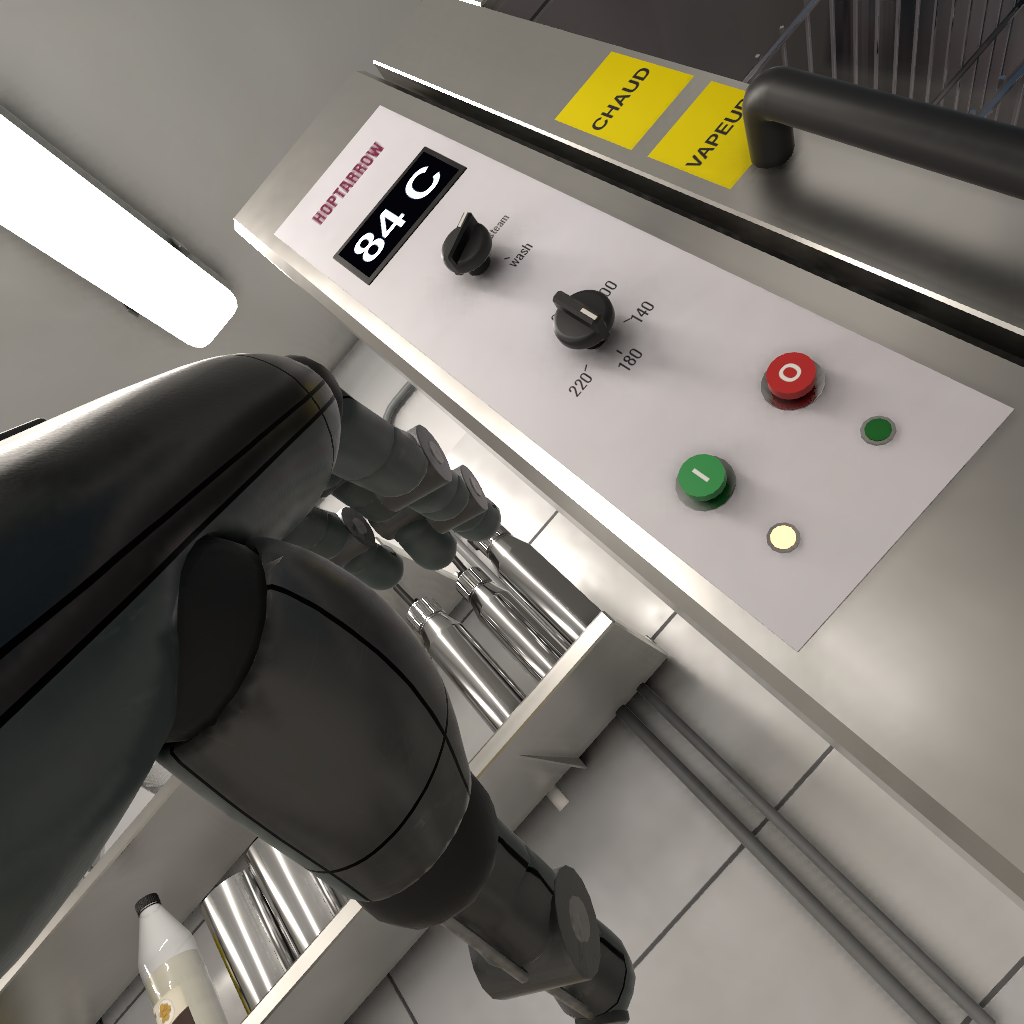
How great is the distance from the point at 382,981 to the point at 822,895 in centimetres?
73.4

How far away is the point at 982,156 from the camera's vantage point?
12.05 inches

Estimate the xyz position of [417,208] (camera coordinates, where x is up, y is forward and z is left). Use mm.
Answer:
(241, 543, 75)

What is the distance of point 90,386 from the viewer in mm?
1367

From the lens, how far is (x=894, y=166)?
381 millimetres

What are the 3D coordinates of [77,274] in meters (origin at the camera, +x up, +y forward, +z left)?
(0.431, 1.240, 0.788)

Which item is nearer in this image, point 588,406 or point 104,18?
point 588,406

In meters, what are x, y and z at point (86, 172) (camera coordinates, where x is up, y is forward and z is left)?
(0.564, 1.137, 0.707)

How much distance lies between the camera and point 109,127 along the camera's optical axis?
1.15 metres

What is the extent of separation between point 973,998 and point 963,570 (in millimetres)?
861

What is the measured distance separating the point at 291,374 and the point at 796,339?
32.2 cm

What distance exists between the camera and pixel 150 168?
1217mm

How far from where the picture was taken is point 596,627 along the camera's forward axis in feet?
2.90

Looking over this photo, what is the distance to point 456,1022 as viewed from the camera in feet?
3.56

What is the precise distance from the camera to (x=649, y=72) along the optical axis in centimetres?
48.5

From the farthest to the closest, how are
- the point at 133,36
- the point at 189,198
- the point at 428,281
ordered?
1. the point at 189,198
2. the point at 133,36
3. the point at 428,281

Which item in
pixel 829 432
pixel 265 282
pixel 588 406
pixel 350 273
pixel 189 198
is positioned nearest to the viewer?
pixel 829 432

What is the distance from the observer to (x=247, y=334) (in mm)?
1515

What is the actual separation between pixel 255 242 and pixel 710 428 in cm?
48.2

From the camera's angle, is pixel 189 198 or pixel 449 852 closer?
pixel 449 852

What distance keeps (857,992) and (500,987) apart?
3.371 feet

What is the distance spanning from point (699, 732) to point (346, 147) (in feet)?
3.04

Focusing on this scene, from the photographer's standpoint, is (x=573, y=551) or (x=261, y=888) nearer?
(x=261, y=888)
